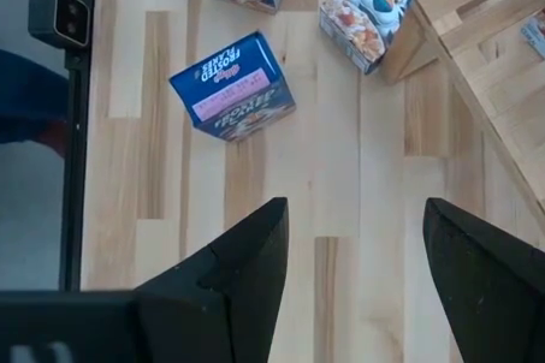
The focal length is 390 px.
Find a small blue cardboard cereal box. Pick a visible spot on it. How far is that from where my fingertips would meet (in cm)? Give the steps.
Where the fingertips would meet: at (356, 214), depth ≈ 10.9 cm
Small blue cardboard cereal box: at (232, 90), depth ≈ 26.0 cm
Ahead = object depth − fingertip depth = 26.0 − 10.9 = 15.1 cm
Right of the fingertips ≈ -6.8 cm
Down from the fingertips ≈ -5.7 cm
Straight-line distance = √(ahead² + right² + down²) = √(15.1² + (-6.8)² + (-5.7)²) = 17.5 cm
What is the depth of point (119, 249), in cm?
38.0
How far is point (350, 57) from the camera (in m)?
0.379
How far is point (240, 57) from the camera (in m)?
0.260
